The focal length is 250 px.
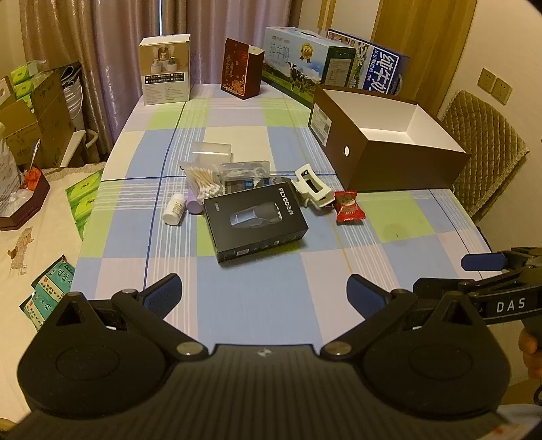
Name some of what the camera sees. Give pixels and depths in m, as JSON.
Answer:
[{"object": "open brown box", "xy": [390, 149], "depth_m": 0.396}, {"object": "black razor box", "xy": [256, 220], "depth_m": 0.328}, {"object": "checked tabletop", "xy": [257, 288], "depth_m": 0.323}, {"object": "white bottle", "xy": [175, 209], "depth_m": 0.362}, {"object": "red snack packet", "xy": [346, 206], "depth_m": 0.407}]

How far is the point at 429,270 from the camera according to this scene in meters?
0.36

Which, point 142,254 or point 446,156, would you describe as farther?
point 446,156

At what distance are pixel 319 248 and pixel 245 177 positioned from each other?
16.8 cm

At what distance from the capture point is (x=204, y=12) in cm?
106.9

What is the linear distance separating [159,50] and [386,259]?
0.69 metres

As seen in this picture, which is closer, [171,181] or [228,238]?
[228,238]

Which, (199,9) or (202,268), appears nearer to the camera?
(202,268)

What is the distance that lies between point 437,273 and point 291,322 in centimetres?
27.8

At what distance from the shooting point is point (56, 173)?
0.77 m

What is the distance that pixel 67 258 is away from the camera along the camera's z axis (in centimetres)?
56.5

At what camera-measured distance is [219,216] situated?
32.0cm

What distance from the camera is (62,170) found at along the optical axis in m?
0.78

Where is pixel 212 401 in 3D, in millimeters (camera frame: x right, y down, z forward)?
(-11, 39, 42)

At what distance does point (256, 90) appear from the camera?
0.69 m

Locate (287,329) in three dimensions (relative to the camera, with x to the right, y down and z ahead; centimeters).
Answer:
(2.7, 14.0, 28.8)

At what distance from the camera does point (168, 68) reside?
547 mm

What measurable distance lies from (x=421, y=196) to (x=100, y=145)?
1855 mm
